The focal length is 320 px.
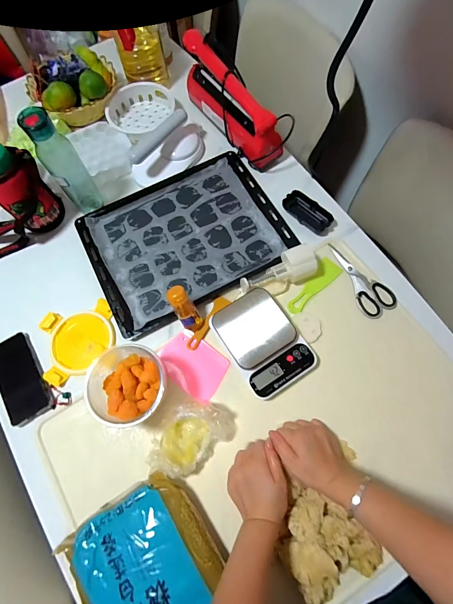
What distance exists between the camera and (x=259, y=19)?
83.7 centimetres

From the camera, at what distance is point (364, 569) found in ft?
1.523

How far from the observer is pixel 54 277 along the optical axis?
0.724 meters

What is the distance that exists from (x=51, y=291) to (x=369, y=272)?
2.235 ft

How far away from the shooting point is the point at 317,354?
0.592 metres

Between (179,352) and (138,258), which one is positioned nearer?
(179,352)

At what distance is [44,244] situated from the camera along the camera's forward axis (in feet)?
2.349

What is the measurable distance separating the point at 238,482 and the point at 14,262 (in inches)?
24.82

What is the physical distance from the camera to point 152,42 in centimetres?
78.3

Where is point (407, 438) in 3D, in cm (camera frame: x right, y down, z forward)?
(30.7, 23.1, 54.8)

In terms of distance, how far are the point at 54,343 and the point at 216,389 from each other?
32.1cm

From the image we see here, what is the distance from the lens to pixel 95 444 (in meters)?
0.563

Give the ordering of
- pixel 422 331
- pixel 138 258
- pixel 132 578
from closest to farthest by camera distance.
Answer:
pixel 132 578 → pixel 422 331 → pixel 138 258

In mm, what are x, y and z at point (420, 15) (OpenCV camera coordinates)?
(451, -667, 753)

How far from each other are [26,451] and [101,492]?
0.152m

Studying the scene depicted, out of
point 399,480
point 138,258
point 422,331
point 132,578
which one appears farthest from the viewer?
point 138,258

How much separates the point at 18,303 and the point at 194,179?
473mm

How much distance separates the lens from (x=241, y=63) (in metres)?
0.937

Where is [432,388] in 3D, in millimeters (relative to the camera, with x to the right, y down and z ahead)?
(362, 151, 568)

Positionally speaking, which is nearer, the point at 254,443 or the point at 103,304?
the point at 254,443

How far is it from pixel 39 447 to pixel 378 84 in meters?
1.194

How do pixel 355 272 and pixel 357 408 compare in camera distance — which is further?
pixel 355 272

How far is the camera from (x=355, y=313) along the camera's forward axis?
2.028 ft
